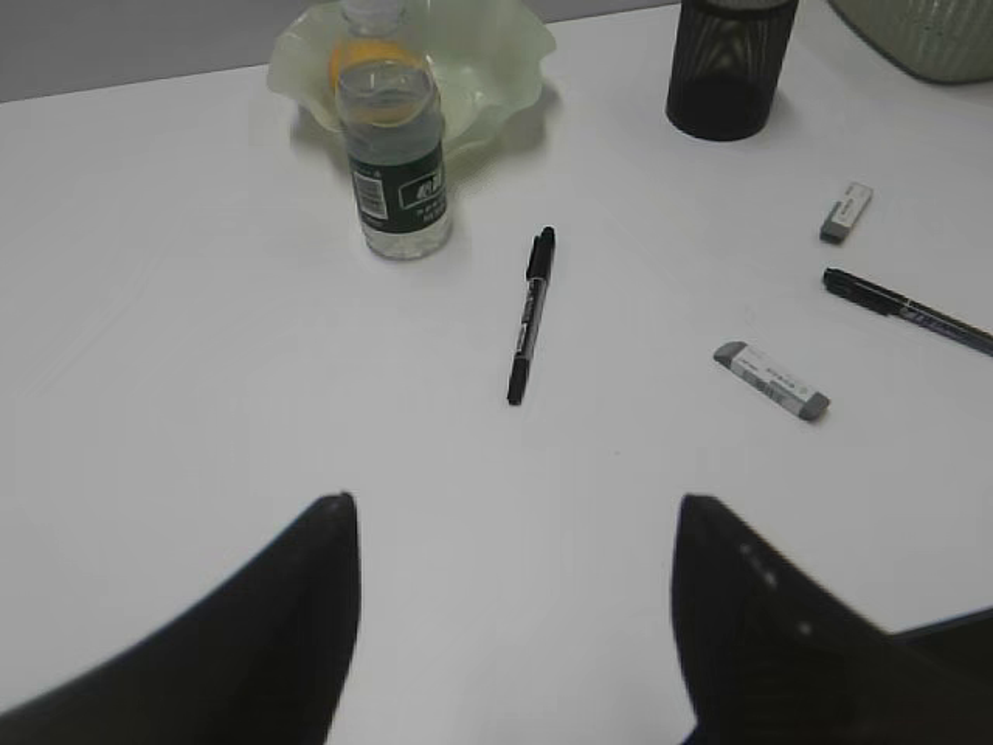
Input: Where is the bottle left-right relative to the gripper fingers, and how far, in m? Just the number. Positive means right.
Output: -0.063
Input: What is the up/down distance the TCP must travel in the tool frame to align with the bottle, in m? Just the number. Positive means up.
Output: 0.021
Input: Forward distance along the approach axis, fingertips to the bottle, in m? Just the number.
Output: 0.349
